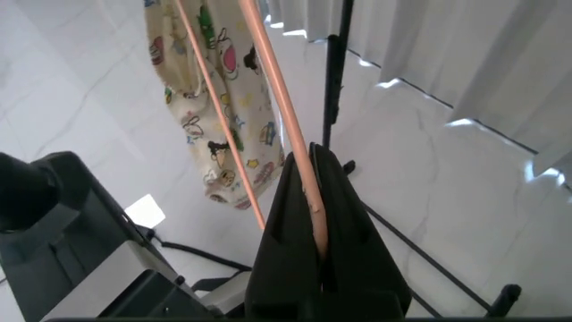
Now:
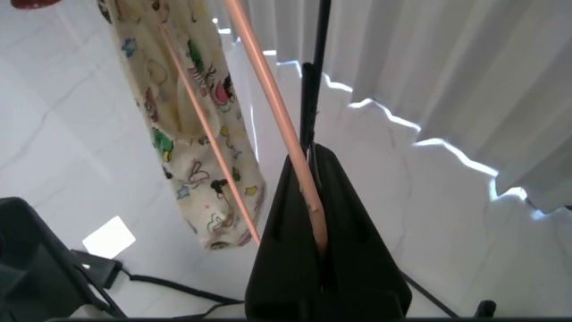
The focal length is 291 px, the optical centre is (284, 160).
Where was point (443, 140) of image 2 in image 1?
[477, 121]
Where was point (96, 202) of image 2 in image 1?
[132, 175]
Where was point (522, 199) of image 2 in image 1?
[560, 182]
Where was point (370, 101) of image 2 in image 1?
[398, 81]
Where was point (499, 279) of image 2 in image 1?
[527, 264]
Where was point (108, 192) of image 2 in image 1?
[142, 166]
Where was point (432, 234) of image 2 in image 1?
[457, 216]
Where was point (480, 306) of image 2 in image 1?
[503, 291]
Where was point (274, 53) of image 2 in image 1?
[304, 32]
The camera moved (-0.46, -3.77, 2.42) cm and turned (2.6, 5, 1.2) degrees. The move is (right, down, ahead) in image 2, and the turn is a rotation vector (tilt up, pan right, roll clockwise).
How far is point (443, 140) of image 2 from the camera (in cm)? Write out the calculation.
In image 1: (477, 121)
Lens distortion: small
With the camera's turn undone = (477, 121) rotated by (-2.6, -5, -1.2) degrees = (441, 132)
Parallax in y = 132 - 140 = -8 px, too small to triangulate
Depth by eye: about 142.5 cm
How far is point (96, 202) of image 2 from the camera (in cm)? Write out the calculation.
In image 1: (132, 175)
Lens distortion: small
With the camera's turn undone = (132, 175) rotated by (-2.6, -5, -1.2) degrees = (98, 193)
Parallax in y = 193 - 202 = -9 px, too small to triangulate
Depth by eye: about 125.7 cm
